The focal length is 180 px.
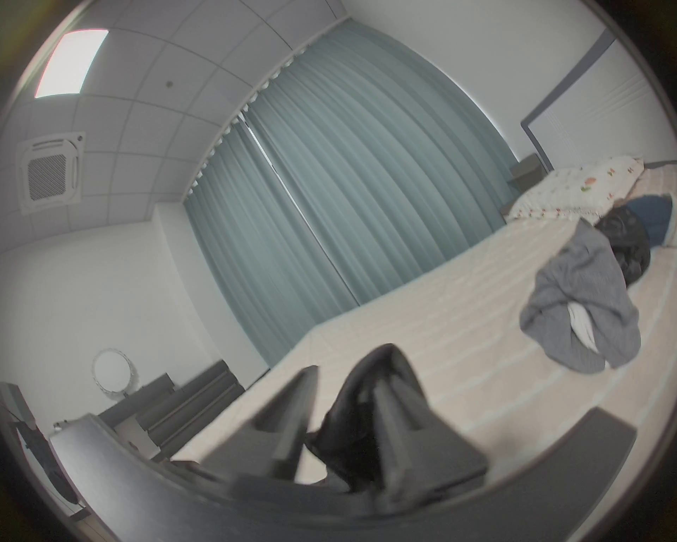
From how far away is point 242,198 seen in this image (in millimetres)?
1747

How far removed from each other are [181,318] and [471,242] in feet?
10.374

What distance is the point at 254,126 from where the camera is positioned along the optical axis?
1.516 metres

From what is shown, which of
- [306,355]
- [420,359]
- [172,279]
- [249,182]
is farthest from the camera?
[172,279]

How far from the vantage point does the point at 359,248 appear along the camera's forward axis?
4.700ft

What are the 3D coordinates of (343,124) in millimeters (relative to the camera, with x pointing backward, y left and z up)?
(-1237, -41, 1203)

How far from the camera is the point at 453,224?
1.138m

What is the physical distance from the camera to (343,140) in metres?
1.271

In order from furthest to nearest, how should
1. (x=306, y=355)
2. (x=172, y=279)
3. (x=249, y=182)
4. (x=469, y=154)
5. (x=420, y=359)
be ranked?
(x=172, y=279) > (x=249, y=182) > (x=469, y=154) > (x=306, y=355) > (x=420, y=359)

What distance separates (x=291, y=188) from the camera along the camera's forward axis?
1522 mm

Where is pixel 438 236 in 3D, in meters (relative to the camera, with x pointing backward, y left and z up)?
(-1.198, -0.720, 0.249)

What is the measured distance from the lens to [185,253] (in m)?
1.974

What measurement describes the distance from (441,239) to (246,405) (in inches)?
58.78

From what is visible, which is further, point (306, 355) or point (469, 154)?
point (469, 154)

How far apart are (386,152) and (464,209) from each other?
69.6cm

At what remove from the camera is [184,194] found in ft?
6.965

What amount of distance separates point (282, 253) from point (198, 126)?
1.816m

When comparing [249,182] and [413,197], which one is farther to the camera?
[249,182]

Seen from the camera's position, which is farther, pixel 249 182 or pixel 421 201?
pixel 249 182

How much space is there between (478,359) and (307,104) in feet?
6.679

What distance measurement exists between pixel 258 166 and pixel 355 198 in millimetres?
1089

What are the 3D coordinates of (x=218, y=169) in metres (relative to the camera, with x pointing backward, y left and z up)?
(-1.806, 1.465, 1.255)

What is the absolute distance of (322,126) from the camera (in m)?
1.296
